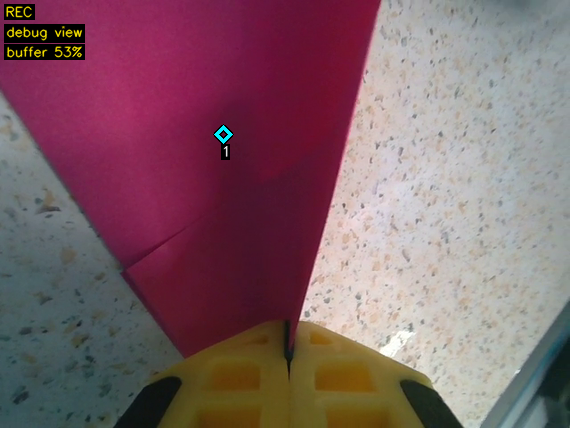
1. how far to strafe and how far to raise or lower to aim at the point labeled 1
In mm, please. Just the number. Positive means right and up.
-18, 50
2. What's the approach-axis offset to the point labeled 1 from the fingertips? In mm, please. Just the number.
24
